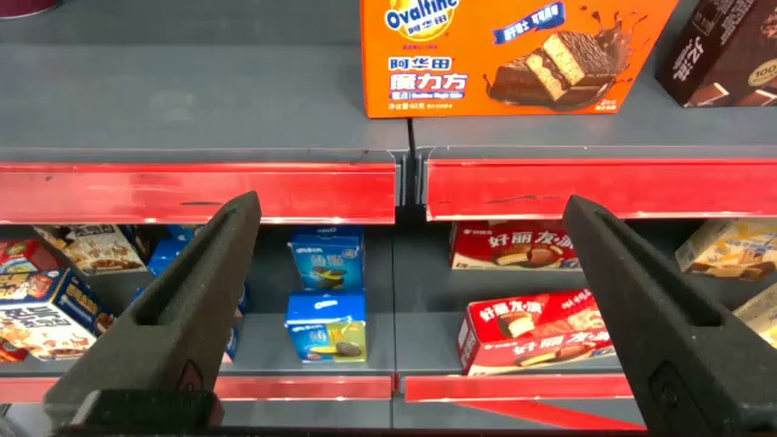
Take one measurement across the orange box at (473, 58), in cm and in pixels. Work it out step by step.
Real span ≈ 16.9 cm
Endpoints: (363, 58), (646, 58)
Apparent span = 646 - 363 = 283 px
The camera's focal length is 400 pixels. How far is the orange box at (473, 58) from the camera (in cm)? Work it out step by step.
Depth = focal length × real span / apparent span = 400 × 16.9 / 283 = 23.9 cm
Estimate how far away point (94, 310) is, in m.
0.530
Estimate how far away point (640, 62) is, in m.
0.240
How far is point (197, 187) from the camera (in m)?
0.257
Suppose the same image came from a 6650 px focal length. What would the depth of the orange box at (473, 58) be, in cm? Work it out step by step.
Depth = focal length × real span / apparent span = 6650 × 16.9 / 283 = 397.1 cm
